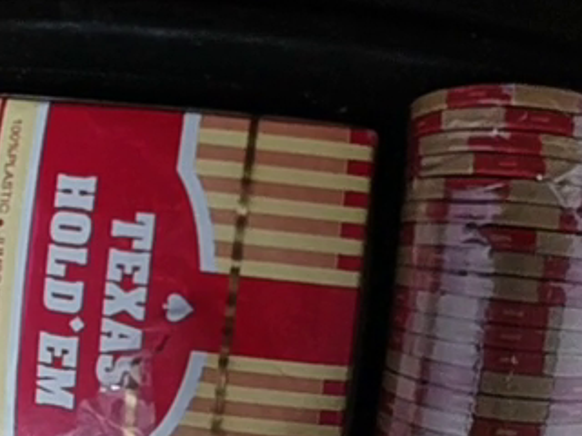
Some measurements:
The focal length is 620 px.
What's the distance from my viewpoint to the point at (x=110, y=175)? around 3.9 inches
What depth does the camera see the point at (x=271, y=315) at? around 3.8 inches
Can you tell how far the point at (x=10, y=106) is from the camera? around 3.9 inches
At what distance from the camera does the point at (x=311, y=220) appear? around 3.9 inches
Estimate the real-world distance between the point at (x=564, y=11) and the point at (x=110, y=175). around 3.0 inches
How far is the point at (x=564, y=11) from me, looking through this camera? around 3.4 inches
camera to the point at (x=566, y=386) distance pls around 3.1 inches
